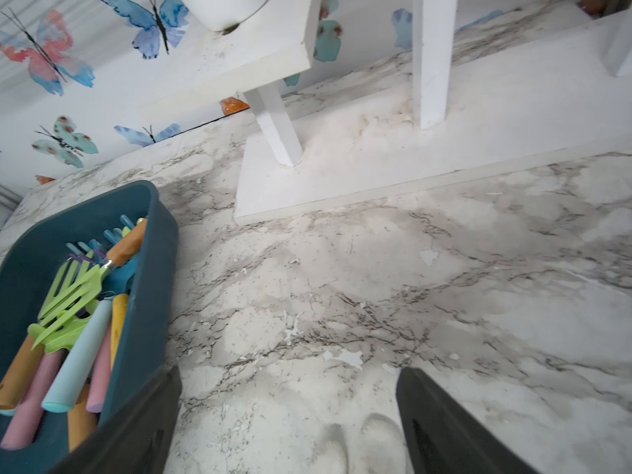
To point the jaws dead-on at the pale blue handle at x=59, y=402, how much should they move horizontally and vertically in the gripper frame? 196 mm to the left; 138 mm down
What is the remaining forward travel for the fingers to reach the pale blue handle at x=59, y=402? 82 mm
